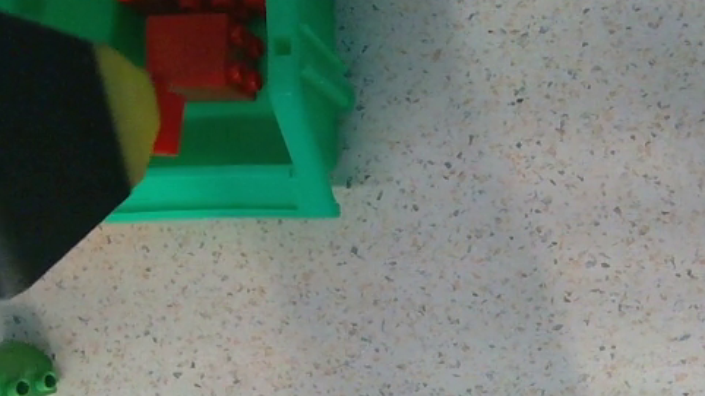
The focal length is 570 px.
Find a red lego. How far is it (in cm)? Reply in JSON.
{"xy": [204, 54], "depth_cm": 24.7}
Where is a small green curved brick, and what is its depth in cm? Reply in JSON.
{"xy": [9, 373], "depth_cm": 27.1}
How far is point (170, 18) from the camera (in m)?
0.250
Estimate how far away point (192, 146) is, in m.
0.280
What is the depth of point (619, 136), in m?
0.251
